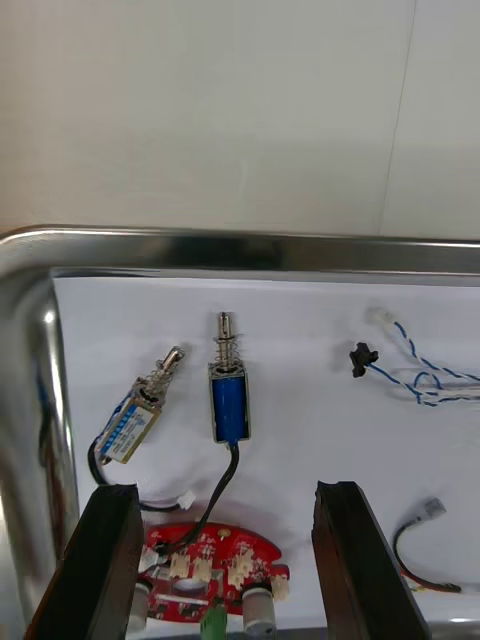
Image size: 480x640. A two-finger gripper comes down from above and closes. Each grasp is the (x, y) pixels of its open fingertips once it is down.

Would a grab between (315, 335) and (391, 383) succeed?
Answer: Yes

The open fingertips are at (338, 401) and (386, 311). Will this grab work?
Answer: Yes

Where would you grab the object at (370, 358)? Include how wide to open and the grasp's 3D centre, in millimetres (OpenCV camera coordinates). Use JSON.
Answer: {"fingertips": [[330, 336], [381, 377]], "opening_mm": 33, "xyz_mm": [55, 21, 170]}

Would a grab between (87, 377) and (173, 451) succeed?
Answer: Yes

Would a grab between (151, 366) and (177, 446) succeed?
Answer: No

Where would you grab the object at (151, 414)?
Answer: [[94, 391], [172, 430]]

